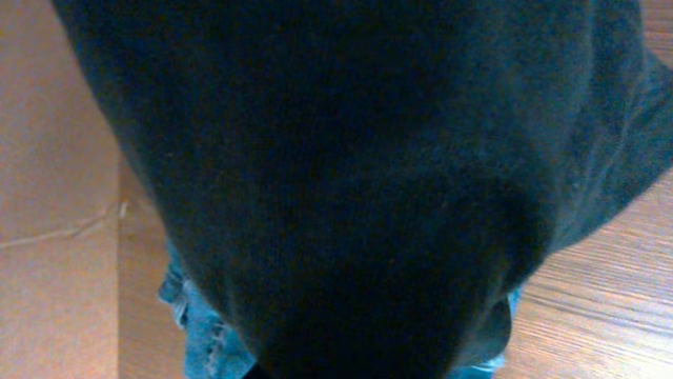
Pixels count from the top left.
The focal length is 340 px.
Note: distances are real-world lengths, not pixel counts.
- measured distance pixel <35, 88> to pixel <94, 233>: 14.7 centimetres
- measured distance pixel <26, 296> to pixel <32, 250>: 4.4 centimetres
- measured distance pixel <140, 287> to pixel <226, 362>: 19.0 centimetres
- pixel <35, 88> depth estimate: 29.6 centimetres
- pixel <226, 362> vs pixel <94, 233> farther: pixel <94, 233>
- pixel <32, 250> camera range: 30.8 centimetres
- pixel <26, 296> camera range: 31.1 centimetres
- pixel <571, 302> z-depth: 22.2 centimetres
